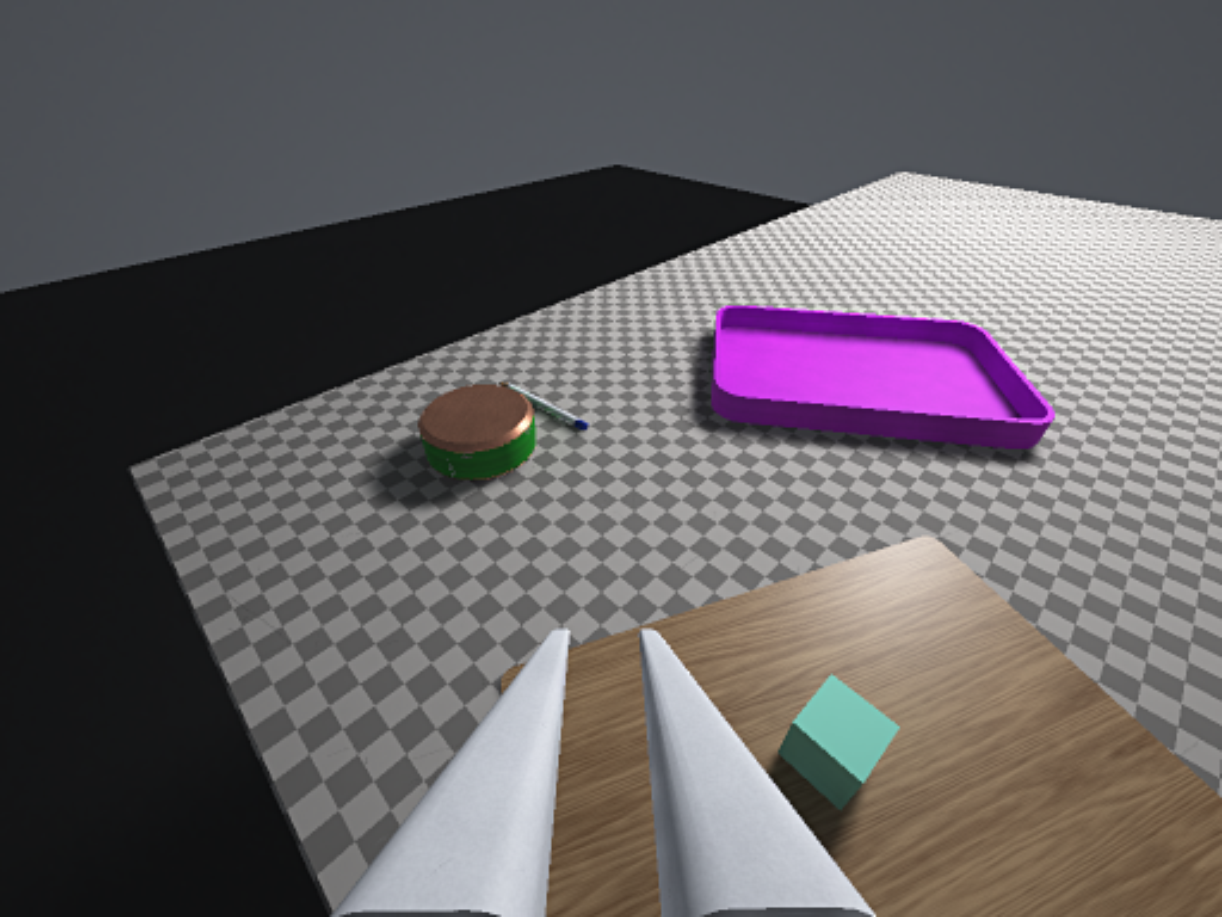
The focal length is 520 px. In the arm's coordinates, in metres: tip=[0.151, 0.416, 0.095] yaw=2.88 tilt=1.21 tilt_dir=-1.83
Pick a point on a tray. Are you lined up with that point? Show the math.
Tray: at (872, 376)
Going straight down, the gripper lands at: (605, 776)
Offset right in the picture ≈ 0.252 m
Offset up in the picture ≈ 0.339 m
Picture right, in the arm's axes = (cos(yaw), sin(yaw)) = (cos(2.88), sin(2.88)) = (-0.966, 0.259)
Picture up, in the arm's axes = (-sin(yaw), cos(yaw)) = (-0.259, -0.966)
Move = offset right × picture right + offset up × picture up = 0.252 × (-0.966, 0.259) + 0.339 × (-0.259, -0.966) = (-0.331, -0.262) m
Goal = tip + move = (0.151, 0.416) + (-0.331, -0.262) = (-0.180, 0.154) m
Length of the move = √((-0.331)² + (-0.262)²) = 0.422 m
Lined up (within 0.02 m)? 0.422 ≥ 0.02, so no
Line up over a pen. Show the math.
Pen: at (550, 409)
Going straight down, the gripper lands at: (605, 776)
Offset right in the picture ≈ -0.047 m
Offset up in the picture ≈ 0.280 m
Picture right, in the arm's axes = (cos(yaw), sin(yaw)) = (cos(2.88), sin(2.88)) = (-0.966, 0.259)
Picture up, in the arm's axes = (-sin(yaw), cos(yaw)) = (-0.259, -0.966)
Move = offset right × picture right + offset up × picture up = -0.047 × (-0.966, 0.259) + 0.280 × (-0.259, -0.966) = (-0.027, -0.283) m
Goal = tip + move = (0.151, 0.416) + (-0.027, -0.283) = (0.124, 0.133) m
Length of the move = √((-0.027)² + (-0.283)²) = 0.284 m
Lined up to begin with (within 0.02 m)? 0.284 ≥ 0.02, so no
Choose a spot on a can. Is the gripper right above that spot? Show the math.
Can: at (478, 431)
Going straight down, the gripper lands at: (605, 776)
Offset right in the picture ≈ -0.091 m
Offset up in the picture ≈ 0.212 m
Picture right, in the arm's axes = (cos(yaw), sin(yaw)) = (cos(2.88), sin(2.88)) = (-0.966, 0.259)
Picture up, in the arm's axes = (-sin(yaw), cos(yaw)) = (-0.259, -0.966)
Move = offset right × picture right + offset up × picture up = -0.091 × (-0.966, 0.259) + 0.212 × (-0.259, -0.966) = (0.033, -0.228) m
Goal = tip + move = (0.151, 0.416) + (0.033, -0.228) = (0.184, 0.188) m
Length of the move = √(0.033² + (-0.228)²) = 0.230 m
Lined up (within 0.02 m)? 0.230 ≥ 0.02, so no
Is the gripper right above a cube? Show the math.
Cube: at (836, 741)
Going straight down, the gripper lands at: (605, 776)
Offset right in the picture ≈ 0.095 m
Offset up in the picture ≈ 0.002 m
Picture right, in the arm's axes = (cos(yaw), sin(yaw)) = (cos(2.88), sin(2.88)) = (-0.966, 0.259)
Picture up, in the arm's axes = (-sin(yaw), cos(yaw)) = (-0.259, -0.966)
Move = offset right × picture right + offset up × picture up = 0.095 × (-0.966, 0.259) + 0.002 × (-0.259, -0.966) = (-0.092, 0.023) m
Goal = tip + move = (0.151, 0.416) + (-0.092, 0.023) = (0.059, 0.439) m
Length of the move = √((-0.092)² + 0.023²) = 0.095 m
Lined up (within 0.02 m)? 0.095 ≥ 0.02, so no
